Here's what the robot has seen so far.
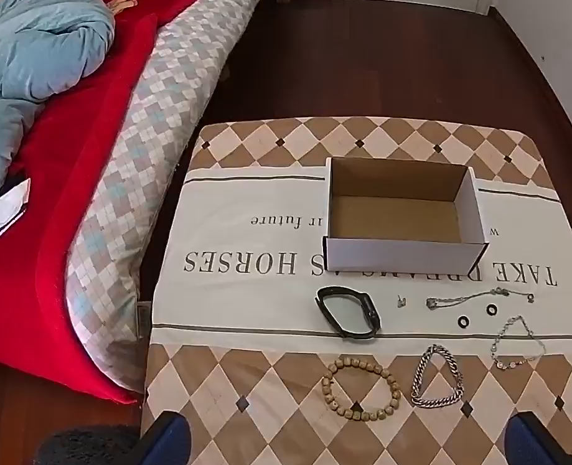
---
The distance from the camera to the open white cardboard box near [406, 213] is 48.5 cm.
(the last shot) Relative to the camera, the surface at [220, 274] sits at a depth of 46.4 cm.
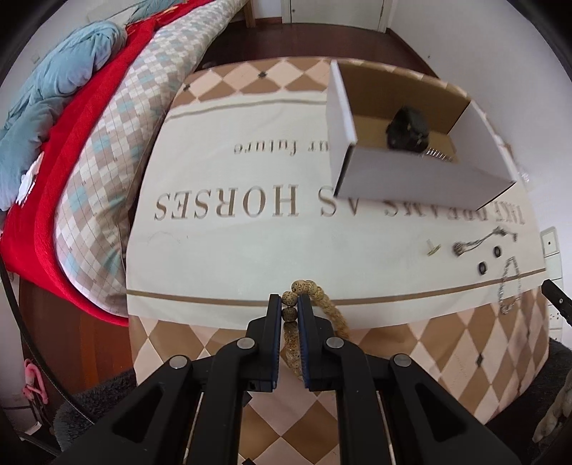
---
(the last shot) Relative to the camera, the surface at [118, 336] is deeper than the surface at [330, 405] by 38.6 cm.
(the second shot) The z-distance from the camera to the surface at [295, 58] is 26.1 cm.
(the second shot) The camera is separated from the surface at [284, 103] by 22.7 cm.
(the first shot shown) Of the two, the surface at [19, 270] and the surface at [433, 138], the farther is the surface at [433, 138].
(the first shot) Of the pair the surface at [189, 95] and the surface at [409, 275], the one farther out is the surface at [189, 95].
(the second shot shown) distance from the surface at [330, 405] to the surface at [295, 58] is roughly 44.4 cm
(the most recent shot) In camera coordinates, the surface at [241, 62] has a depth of 26.3 cm.
